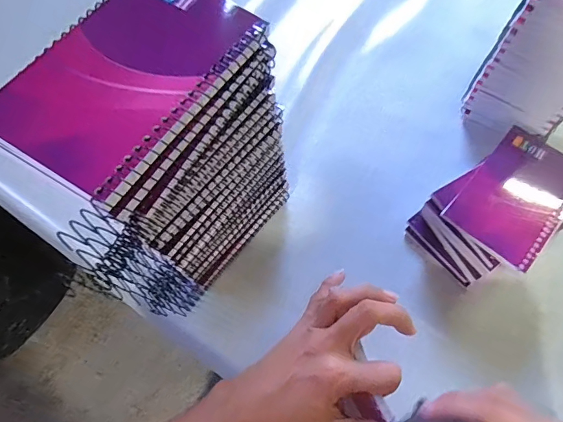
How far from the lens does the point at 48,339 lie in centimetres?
103.8

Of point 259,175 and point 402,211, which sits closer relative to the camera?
point 259,175

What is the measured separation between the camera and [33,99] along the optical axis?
0.193 metres

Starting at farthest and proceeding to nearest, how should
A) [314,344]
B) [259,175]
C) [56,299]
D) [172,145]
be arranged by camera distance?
[56,299], [259,175], [314,344], [172,145]

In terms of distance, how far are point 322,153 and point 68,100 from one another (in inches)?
11.17

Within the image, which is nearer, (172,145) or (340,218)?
(172,145)

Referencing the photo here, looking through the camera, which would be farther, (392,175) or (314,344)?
(392,175)

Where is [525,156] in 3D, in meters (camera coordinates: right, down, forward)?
(0.223, -0.049, 0.369)

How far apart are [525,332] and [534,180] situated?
0.447ft

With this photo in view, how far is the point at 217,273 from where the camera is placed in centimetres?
36.8

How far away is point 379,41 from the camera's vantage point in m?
0.515

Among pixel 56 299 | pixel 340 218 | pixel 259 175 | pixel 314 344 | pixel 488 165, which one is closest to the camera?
pixel 314 344

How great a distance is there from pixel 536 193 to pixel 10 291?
101.3 cm

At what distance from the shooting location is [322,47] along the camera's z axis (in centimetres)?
52.2

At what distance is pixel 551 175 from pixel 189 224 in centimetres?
31.8

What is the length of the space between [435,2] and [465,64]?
0.113 metres

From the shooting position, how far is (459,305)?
1.194ft

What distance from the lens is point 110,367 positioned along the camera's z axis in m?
1.056

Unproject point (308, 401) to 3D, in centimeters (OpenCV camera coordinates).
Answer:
(1.8, 12.6, 25.7)

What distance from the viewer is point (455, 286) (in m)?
0.373

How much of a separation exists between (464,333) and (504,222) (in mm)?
103

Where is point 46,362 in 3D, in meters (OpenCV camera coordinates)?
(-0.610, 0.396, 1.026)

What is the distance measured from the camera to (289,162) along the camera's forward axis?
42.6 centimetres
